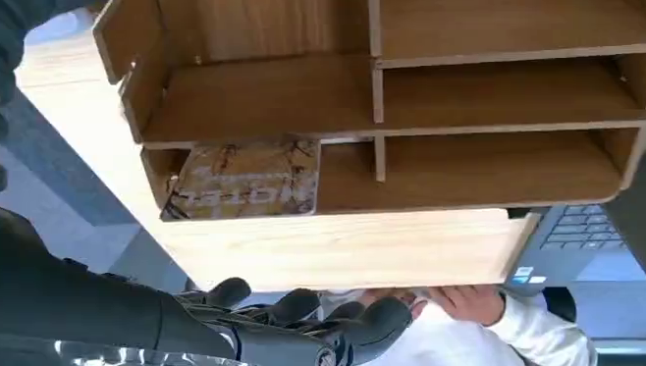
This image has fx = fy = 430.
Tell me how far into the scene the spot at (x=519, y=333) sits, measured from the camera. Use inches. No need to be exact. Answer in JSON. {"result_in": 33}
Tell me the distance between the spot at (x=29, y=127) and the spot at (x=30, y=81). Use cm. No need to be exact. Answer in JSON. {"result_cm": 143}
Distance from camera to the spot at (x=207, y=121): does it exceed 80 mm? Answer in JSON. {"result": true}
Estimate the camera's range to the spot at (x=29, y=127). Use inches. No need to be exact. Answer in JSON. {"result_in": 58}
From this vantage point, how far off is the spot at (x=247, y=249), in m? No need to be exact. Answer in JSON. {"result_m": 0.54}
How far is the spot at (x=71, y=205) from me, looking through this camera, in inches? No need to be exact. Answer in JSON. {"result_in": 75}
